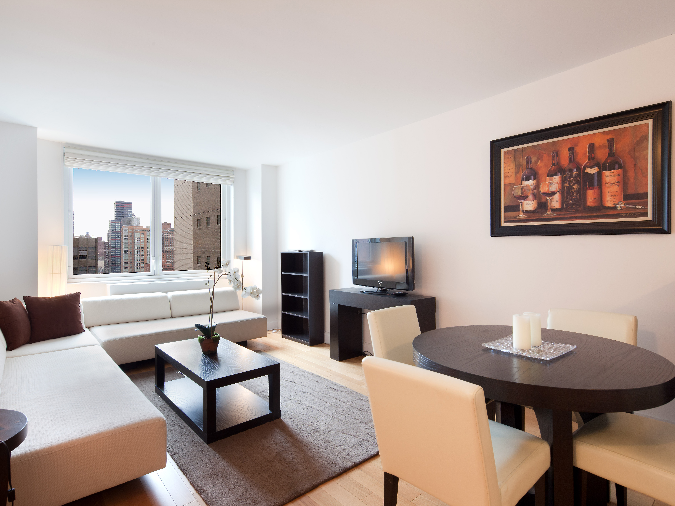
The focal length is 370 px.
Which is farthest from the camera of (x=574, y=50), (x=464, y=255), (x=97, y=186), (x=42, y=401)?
(x=97, y=186)

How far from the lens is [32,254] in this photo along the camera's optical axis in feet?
12.2

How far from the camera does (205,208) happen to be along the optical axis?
5.74 metres

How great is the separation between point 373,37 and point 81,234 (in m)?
4.30

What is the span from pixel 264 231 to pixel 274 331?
152 centimetres

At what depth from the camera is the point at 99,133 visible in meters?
3.97

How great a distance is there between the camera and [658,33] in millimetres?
2335

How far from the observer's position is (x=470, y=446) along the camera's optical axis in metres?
1.12

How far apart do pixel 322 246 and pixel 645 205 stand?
130 inches

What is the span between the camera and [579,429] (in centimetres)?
155

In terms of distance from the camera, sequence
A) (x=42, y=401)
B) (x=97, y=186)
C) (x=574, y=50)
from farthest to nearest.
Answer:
(x=97, y=186)
(x=574, y=50)
(x=42, y=401)

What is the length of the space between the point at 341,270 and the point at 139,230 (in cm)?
291

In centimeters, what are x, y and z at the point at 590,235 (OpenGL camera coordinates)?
(180, 13, -268)

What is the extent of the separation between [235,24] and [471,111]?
217cm

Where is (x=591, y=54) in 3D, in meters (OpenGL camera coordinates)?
(1.70, 1.34, -2.54)

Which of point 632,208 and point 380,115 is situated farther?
point 380,115

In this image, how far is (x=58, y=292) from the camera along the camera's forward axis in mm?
3966

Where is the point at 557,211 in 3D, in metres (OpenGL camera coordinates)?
(1.65, 0.31, -2.83)

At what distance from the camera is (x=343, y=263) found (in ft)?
15.2

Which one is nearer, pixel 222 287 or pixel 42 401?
pixel 42 401

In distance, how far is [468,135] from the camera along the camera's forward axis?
3.37m

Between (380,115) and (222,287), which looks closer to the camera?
(380,115)

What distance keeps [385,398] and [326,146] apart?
152 inches
